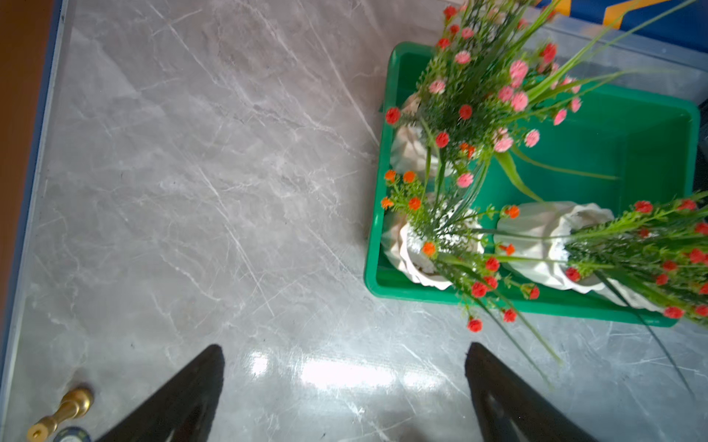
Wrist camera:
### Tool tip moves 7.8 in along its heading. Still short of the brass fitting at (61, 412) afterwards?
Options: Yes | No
No

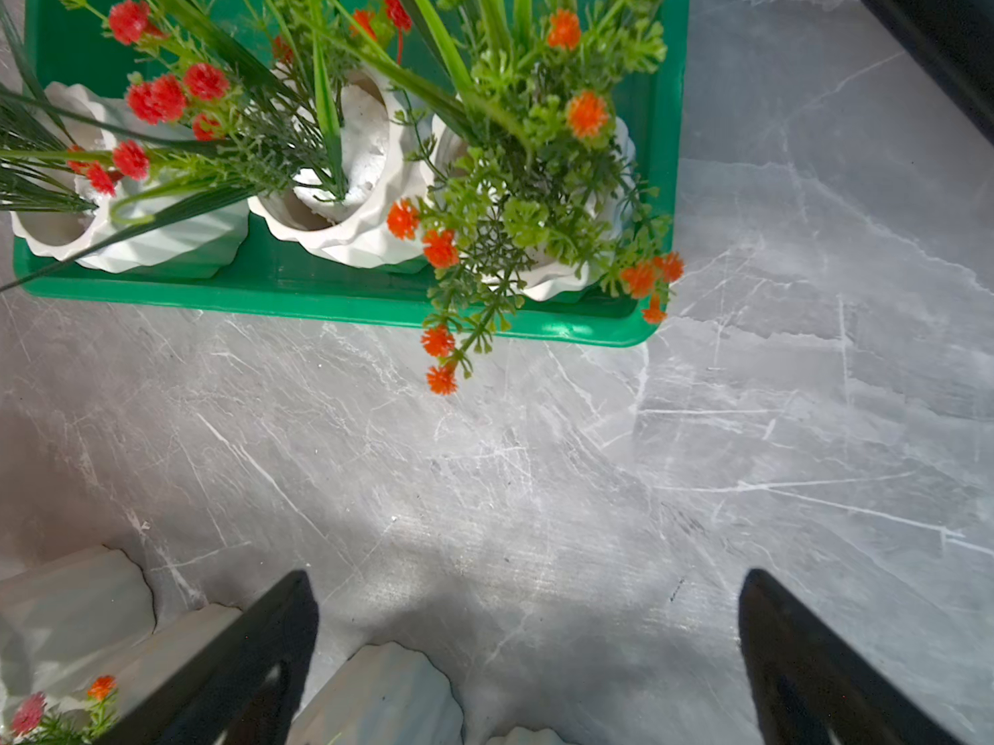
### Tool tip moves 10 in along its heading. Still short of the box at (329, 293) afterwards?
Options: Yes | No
No

